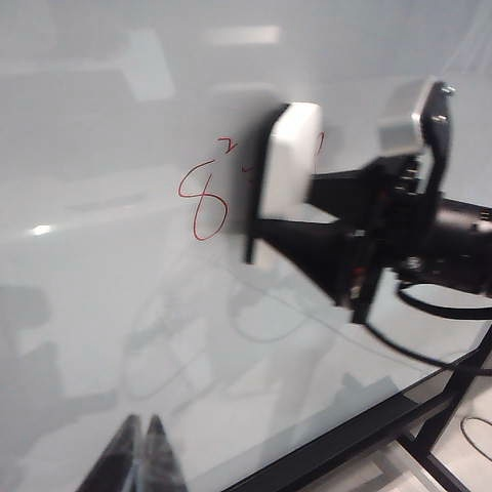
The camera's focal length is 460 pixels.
**The whiteboard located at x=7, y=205: left or right of the hand?
Options: right | left**
left

**You're trying to reach the eraser. Move left or right?
Options: left | right**
right

**How far to go forward till I'm level with the eraser?
Options: 24.6 cm | 110.1 cm | 52.1 cm | 232.8 cm**
24.6 cm

